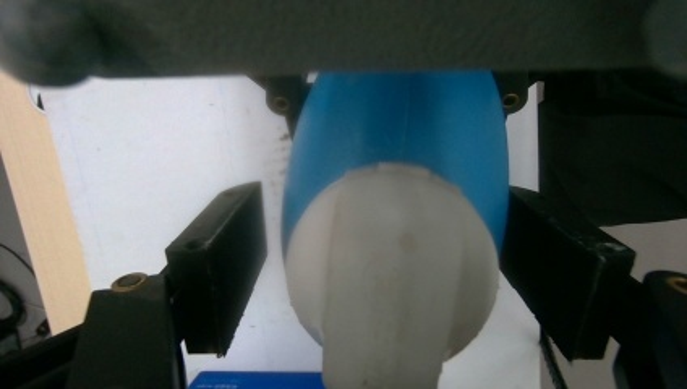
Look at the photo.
How much farther the surface at 55,245 is than the surface at 412,321 from the camera: 0.388 m.
How much farther the surface at 577,141 is than the surface at 666,277 from the camera: 0.336 m.
Judging by eye, the surface at 209,360 is 0.413 m from the camera.
Measured from the camera, the surface at 598,80 is 0.426 m away.
